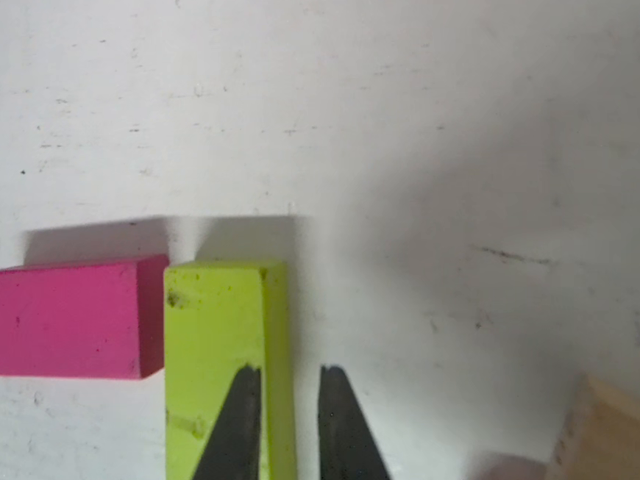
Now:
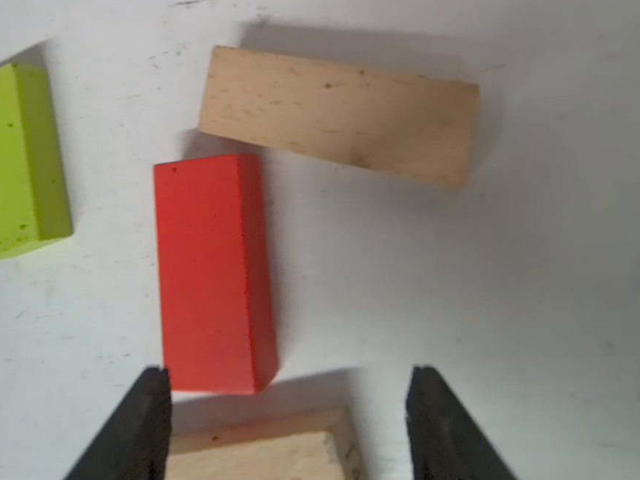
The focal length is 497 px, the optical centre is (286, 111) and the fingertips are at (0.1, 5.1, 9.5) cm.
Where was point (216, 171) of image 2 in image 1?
out of view
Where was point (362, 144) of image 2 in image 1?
out of view
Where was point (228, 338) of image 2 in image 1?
out of view
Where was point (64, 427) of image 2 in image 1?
out of view
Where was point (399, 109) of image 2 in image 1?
out of view
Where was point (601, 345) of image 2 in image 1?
out of view
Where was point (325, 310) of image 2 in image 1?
out of view
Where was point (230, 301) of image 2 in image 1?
out of view
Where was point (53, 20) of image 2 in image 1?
[269, 193]
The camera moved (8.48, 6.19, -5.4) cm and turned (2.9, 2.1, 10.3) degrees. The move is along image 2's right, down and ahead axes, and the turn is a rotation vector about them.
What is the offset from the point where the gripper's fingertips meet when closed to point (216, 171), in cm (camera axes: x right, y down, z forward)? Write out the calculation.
Match in image 1: out of view, so can't triangulate
Estimated depth: about 14.1 cm
Right of the camera = (x - centre x) * depth / focal length = (216 - 286) * 14.1 / 497 = -2.0 cm
Down from the camera = (y - centre y) * depth / focal length = (171 - 111) * 14.1 / 497 = 1.7 cm
Offset = (right, down, depth) - fingertips = (-2.0, 1.7, 14.1) - (0.1, 5.1, 9.5) = (-2.1, -3.4, 4.6) cm
Between the fingers? no
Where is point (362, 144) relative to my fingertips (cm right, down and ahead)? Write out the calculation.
Match in image 1: out of view, so can't triangulate
Estimated depth: about 12.7 cm
Right of the camera = (x - centre x) * depth / focal length = (362 - 286) * 12.7 / 497 = 1.9 cm
Down from the camera = (y - centre y) * depth / focal length = (144 - 111) * 12.7 / 497 = 0.8 cm
Offset = (right, down, depth) - fingertips = (1.9, 0.8, 12.7) - (0.1, 5.1, 9.5) = (1.8, -4.3, 3.2) cm
Between the fingers? no
